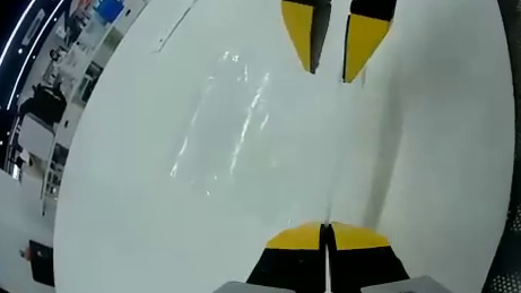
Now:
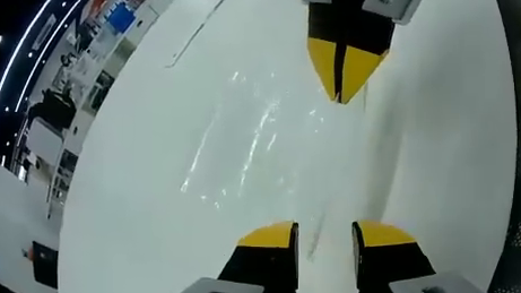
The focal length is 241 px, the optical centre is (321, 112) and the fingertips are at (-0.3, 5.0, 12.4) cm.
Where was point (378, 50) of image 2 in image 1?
[386, 16]
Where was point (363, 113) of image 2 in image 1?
[361, 94]
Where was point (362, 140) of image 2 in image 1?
[361, 122]
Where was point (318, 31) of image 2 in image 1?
out of view
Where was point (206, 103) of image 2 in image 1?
[194, 86]
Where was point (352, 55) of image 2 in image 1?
[356, 24]
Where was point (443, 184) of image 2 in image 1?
[444, 171]
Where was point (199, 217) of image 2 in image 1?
[191, 208]
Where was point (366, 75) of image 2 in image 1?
[373, 46]
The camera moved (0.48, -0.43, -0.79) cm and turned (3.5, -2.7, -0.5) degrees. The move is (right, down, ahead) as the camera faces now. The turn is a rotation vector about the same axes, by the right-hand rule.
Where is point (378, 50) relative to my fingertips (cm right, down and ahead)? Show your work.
Match in image 1: (386, 16)
Lens distortion: too large to triangulate
Estimated depth ≈ 13.0 cm
Right of the camera ≈ 3.2 cm
Down from the camera ≈ -3.5 cm
Offset = (right, down, depth) - fingertips = (3.2, -3.5, 13.0) - (-0.3, 5.0, 12.4) = (3.5, -8.5, 0.6) cm
Between the fingers? no
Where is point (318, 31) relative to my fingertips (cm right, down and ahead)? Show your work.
Match in image 1: out of view, so can't triangulate
Estimated depth ≈ 14.1 cm
Right of the camera ≈ -0.2 cm
Down from the camera ≈ -5.0 cm
Offset = (right, down, depth) - fingertips = (-0.2, -5.0, 14.1) - (-0.3, 5.0, 12.4) = (0.1, -10.0, 1.7) cm
Between the fingers? no
